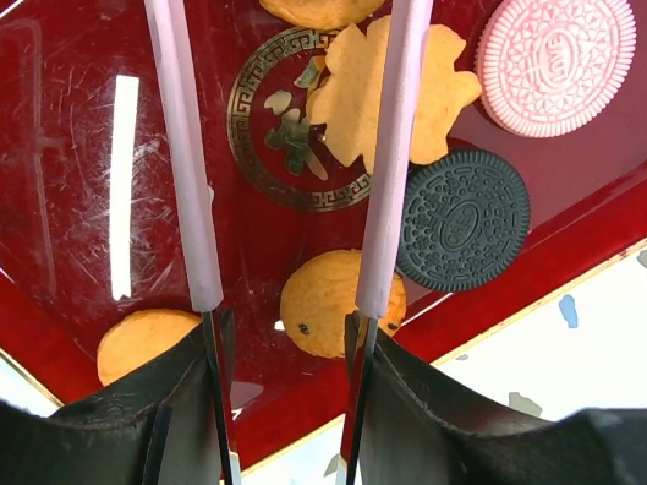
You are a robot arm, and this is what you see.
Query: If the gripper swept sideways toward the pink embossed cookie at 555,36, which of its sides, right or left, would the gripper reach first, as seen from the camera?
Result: Left
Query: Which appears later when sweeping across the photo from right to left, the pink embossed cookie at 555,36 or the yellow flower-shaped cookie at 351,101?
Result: The yellow flower-shaped cookie
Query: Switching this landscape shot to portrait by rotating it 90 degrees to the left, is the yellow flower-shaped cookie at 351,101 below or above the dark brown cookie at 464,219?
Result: Below
